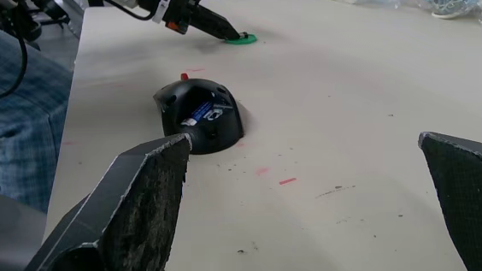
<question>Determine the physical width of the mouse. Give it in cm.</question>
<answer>About 5.8 centimetres.</answer>
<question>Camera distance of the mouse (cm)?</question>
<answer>About 25.5 centimetres.</answer>
